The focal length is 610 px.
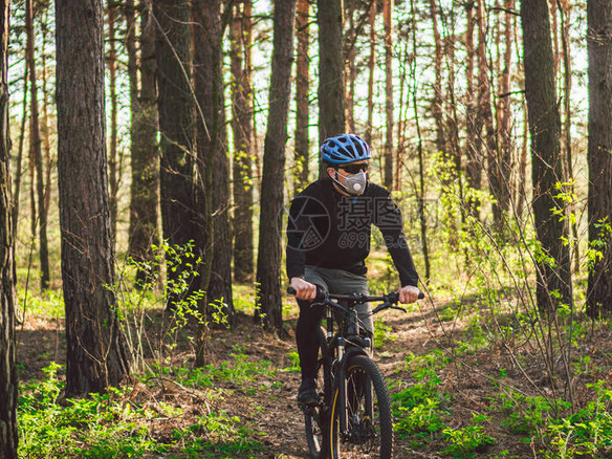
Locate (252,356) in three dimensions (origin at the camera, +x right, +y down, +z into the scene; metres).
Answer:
(-0.77, 1.85, 9.01)

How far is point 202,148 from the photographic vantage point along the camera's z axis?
34.7ft

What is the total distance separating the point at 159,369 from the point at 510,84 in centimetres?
1838

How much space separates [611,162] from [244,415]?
6862 mm

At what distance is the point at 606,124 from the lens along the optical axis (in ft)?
30.0

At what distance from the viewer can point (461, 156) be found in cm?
508

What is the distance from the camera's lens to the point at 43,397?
5994mm

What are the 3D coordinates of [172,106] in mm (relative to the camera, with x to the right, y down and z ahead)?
(-2135, -1986, 10065)

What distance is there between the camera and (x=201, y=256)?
9.49 m

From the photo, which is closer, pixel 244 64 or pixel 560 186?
pixel 560 186

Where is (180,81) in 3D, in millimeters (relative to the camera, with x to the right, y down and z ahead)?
(-2021, -2416, 10153)

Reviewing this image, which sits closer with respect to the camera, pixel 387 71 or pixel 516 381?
pixel 516 381

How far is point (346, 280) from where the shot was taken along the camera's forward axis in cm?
453

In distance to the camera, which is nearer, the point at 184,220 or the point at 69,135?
the point at 69,135

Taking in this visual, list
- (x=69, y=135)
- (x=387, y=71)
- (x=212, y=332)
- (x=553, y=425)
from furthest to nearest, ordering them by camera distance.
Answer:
(x=387, y=71) > (x=212, y=332) > (x=69, y=135) > (x=553, y=425)

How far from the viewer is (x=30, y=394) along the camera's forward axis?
600 centimetres

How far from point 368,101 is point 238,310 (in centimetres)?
1204

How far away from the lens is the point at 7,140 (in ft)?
11.8

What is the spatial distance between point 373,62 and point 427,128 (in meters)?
2.94

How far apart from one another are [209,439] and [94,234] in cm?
224

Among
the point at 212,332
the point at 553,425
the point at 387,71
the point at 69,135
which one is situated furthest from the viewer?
the point at 387,71

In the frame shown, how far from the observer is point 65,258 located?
19.7 ft

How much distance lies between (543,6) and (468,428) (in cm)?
696
